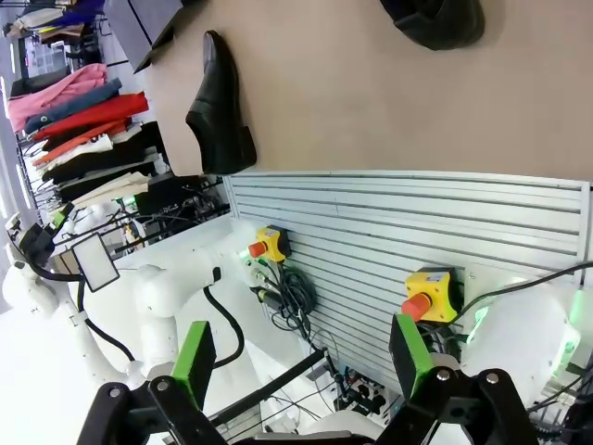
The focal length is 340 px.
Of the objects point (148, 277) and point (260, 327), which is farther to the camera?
point (260, 327)

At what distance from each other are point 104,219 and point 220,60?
2914 millimetres

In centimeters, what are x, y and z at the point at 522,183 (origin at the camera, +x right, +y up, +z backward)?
(30.2, 6.2, -38.0)

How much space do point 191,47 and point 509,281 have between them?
2.521 ft

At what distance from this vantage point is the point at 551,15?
17.6cm

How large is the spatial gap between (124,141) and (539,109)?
6.682ft

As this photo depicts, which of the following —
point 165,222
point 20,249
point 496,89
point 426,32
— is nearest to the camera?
point 426,32

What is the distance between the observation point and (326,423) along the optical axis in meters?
0.620

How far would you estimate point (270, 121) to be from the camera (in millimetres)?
538

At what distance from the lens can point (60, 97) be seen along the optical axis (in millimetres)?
1652

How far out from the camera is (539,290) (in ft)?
1.265

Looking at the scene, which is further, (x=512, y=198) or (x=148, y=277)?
(x=148, y=277)

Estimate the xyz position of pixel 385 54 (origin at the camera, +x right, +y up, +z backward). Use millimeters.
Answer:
(97, 191, -325)

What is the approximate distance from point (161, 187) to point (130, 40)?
2.550 metres

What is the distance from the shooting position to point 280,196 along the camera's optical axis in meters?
0.865

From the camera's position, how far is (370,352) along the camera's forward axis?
82.5 centimetres

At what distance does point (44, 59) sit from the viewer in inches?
160.14

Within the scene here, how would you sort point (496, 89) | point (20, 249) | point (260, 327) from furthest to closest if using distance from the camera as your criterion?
point (260, 327) > point (20, 249) > point (496, 89)

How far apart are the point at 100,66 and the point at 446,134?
7.377 ft

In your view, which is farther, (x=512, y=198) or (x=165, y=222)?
(x=165, y=222)

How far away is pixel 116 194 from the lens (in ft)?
6.093

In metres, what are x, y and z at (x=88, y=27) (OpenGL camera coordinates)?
(-3.586, 3.465, -4.239)

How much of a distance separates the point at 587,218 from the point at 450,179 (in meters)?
0.218
